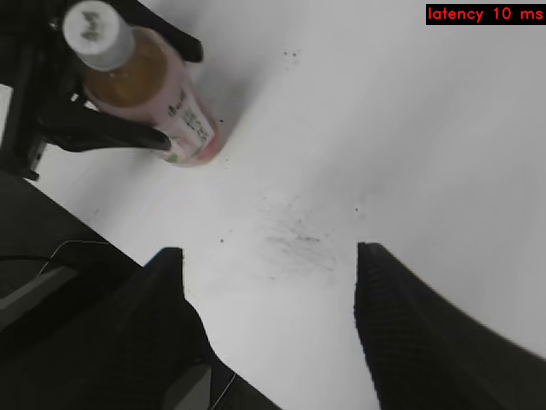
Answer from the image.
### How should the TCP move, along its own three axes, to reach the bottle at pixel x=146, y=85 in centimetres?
Move 6.8 cm to the left, 2.7 cm up and 14.6 cm forward.

